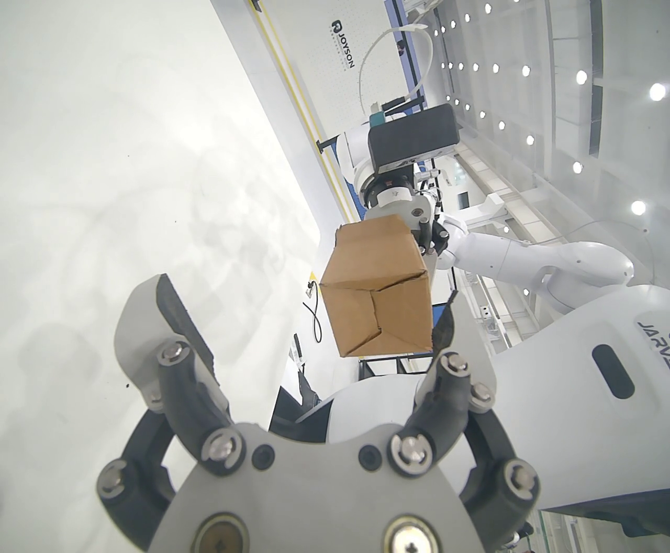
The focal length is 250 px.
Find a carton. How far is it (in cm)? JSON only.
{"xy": [373, 282], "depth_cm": 19.4}
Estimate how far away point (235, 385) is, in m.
0.33
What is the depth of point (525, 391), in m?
0.33
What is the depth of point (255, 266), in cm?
42.9
